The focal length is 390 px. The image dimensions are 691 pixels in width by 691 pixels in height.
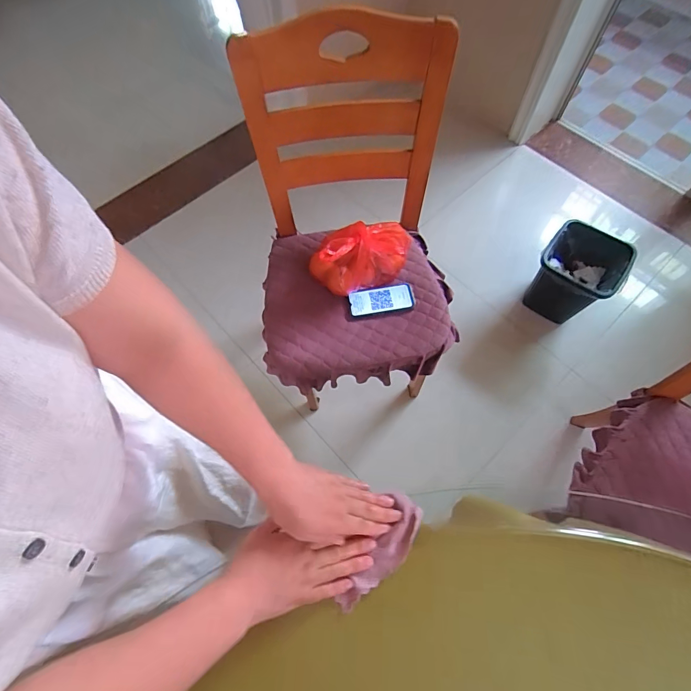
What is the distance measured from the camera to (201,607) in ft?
1.225

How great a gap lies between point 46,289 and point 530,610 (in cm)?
63.1

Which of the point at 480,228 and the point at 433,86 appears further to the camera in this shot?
the point at 480,228

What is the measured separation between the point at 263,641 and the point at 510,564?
39.4 centimetres

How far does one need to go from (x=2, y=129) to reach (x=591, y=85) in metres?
2.446

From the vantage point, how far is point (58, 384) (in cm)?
23.1

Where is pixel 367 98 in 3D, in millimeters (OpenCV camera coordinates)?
(46, -523, 819)

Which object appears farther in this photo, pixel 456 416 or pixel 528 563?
pixel 456 416

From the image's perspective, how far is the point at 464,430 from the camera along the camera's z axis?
1.301 metres

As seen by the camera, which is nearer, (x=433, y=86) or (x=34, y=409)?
(x=34, y=409)

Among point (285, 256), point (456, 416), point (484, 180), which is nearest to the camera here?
point (285, 256)

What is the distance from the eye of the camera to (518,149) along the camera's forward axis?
168.8cm

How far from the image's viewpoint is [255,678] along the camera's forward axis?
1.885ft

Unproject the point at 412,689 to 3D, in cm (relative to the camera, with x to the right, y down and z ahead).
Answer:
(9.2, 47.2, 52.8)

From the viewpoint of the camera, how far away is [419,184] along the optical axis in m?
0.977

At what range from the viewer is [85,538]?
0.281 meters

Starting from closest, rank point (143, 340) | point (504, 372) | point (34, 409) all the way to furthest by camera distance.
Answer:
point (34, 409), point (143, 340), point (504, 372)

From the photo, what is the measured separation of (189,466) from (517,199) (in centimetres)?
168.5

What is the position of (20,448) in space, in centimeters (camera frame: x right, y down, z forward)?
(-18.0, 5.7, 21.3)

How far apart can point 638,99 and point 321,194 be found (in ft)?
5.846

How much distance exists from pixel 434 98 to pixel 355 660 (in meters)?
1.027

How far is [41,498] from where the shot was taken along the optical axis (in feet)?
0.760

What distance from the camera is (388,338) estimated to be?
92.1 centimetres
